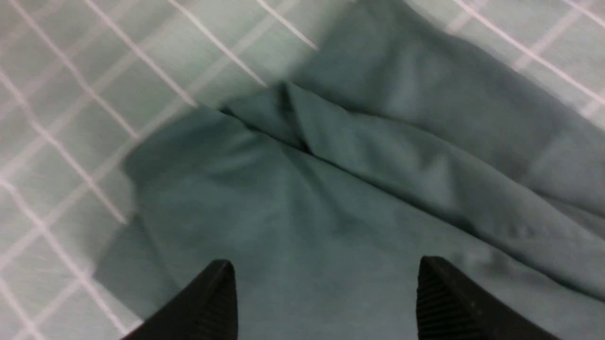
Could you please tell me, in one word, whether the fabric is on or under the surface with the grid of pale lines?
On
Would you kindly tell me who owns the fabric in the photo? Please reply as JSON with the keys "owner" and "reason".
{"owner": null, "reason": "The photo doesn't show who owns the fabric, so I can't tell."}
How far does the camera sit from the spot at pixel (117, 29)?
312 mm
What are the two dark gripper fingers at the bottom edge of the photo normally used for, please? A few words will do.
Grasping and holding objects
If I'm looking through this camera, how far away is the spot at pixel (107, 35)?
312 mm
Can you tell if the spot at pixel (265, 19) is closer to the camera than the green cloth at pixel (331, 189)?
Nope
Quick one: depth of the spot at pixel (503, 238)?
223 mm
